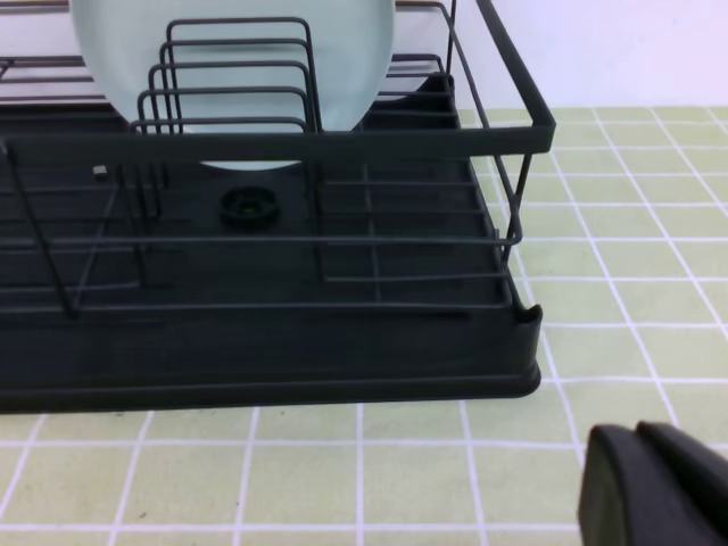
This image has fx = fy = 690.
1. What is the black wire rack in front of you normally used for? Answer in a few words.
Drying and holding dishes
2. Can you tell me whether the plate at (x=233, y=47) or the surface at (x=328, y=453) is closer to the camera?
the surface at (x=328, y=453)
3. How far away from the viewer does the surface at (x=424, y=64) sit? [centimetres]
51.9 cm
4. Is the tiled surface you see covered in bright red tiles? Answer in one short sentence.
No, the tiles are a pale beige-green with white grout lines.
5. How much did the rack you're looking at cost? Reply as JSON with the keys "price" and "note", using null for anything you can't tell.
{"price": null, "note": "The price can't be told from the photo."}
